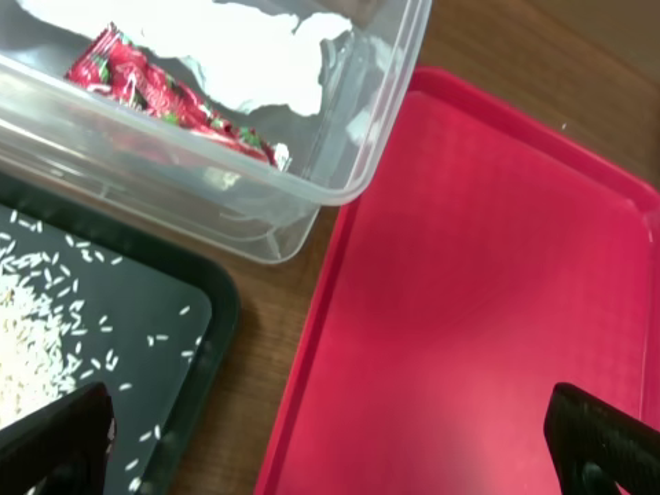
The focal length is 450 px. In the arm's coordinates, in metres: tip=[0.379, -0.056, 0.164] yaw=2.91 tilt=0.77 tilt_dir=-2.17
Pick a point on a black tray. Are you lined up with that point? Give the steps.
Black tray: at (138, 290)
Going straight down, the gripper lands at: (230, 377)
Offset right in the picture ≈ -0.054 m
Offset up in the picture ≈ 0.047 m
Picture right, in the arm's axes = (cos(yaw), sin(yaw)) = (cos(2.91), sin(2.91)) = (-0.973, 0.230)
Picture up, in the arm's axes = (-sin(yaw), cos(yaw)) = (-0.230, -0.973)
Move = offset right × picture right + offset up × picture up = -0.054 × (-0.973, 0.230) + 0.047 × (-0.230, -0.973) = (0.042, -0.058) m
New position = tip + move = (0.379, -0.056) + (0.042, -0.058) = (0.421, -0.114) m
Distance to move = √(0.042² + (-0.058)²) = 0.072 m
Lined up (within 0.02 m)? 0.072 ≥ 0.02, so no
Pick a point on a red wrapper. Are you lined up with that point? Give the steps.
Red wrapper: at (114, 70)
Going straight down, the gripper lands at: (230, 377)
Offset right in the picture ≈ -0.080 m
Offset up in the picture ≈ 0.167 m
Picture right, in the arm's axes = (cos(yaw), sin(yaw)) = (cos(2.91), sin(2.91)) = (-0.973, 0.230)
Picture up, in the arm's axes = (-sin(yaw), cos(yaw)) = (-0.230, -0.973)
Move = offset right × picture right + offset up × picture up = -0.080 × (-0.973, 0.230) + 0.167 × (-0.230, -0.973) = (0.039, -0.181) m
New position = tip + move = (0.379, -0.056) + (0.039, -0.181) = (0.418, -0.237) m
Distance to move = √(0.039² + (-0.181)²) = 0.185 m
Lined up (within 0.02 m)? 0.185 ≥ 0.02, so no
